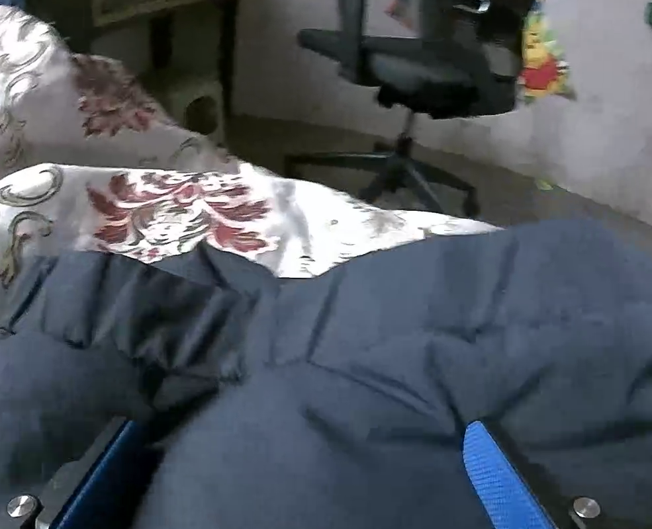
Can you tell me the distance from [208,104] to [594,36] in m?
1.638

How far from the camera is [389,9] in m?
1.380

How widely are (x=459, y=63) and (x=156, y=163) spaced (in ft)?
2.150

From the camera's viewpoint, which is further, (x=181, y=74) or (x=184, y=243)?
(x=181, y=74)

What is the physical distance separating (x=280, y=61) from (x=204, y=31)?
34.5cm

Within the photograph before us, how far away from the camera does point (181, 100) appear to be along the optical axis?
1.147m

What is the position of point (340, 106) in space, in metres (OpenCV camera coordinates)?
(0.069, -0.685, 1.655)

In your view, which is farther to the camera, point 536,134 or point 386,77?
point 536,134

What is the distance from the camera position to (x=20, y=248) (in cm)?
20.9

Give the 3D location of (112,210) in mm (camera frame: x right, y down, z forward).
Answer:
(-174, -48, 299)

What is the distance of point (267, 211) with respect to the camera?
33.6 centimetres

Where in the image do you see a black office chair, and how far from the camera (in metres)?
(462,45), 0.720 metres

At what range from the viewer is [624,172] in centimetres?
164.6

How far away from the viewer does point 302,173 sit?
1310mm

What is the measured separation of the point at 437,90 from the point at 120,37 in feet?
3.677

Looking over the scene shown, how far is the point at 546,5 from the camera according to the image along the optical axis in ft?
4.074

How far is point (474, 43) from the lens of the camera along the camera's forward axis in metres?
0.730

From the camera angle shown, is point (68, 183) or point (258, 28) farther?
point (258, 28)

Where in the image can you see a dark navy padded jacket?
[363,356]
